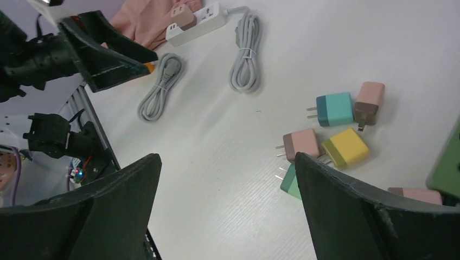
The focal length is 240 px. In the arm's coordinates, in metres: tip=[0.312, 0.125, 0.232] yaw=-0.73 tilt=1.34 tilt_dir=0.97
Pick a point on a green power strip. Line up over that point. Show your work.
Green power strip: at (443, 181)
Going straight down, the gripper lands at: (302, 199)
Error right in the image ~ 0.150 m
Error up in the image ~ 0.006 m
Image right, in the arm's axes = (cos(yaw), sin(yaw)) = (cos(-0.73), sin(-0.73)) = (0.745, -0.667)
Image up, in the arm's axes = (-sin(yaw), cos(yaw)) = (0.667, 0.745)
Move = error right * image right + error up * image up = 0.150 * (0.745, -0.667) + 0.006 * (0.667, 0.745) = (0.116, -0.096) m
New position = tip + move = (0.312, 0.125) + (0.116, -0.096) = (0.428, 0.029) m
Distance to move = sqrt(0.116**2 + (-0.096)**2) = 0.151 m
Lined up already (within 0.02 m)? 0.151 >= 0.02, so no
